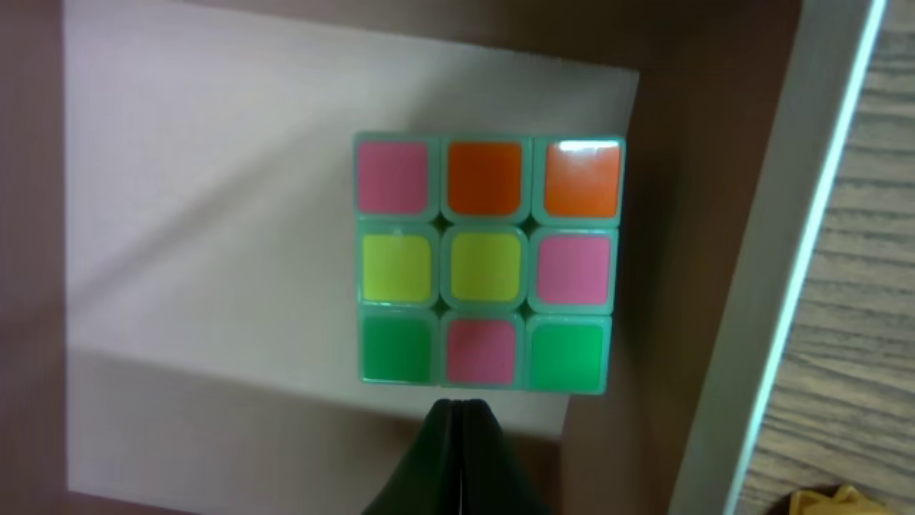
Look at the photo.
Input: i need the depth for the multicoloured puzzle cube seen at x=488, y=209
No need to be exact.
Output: Around 9cm
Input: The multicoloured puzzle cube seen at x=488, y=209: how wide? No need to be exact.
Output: Around 5cm
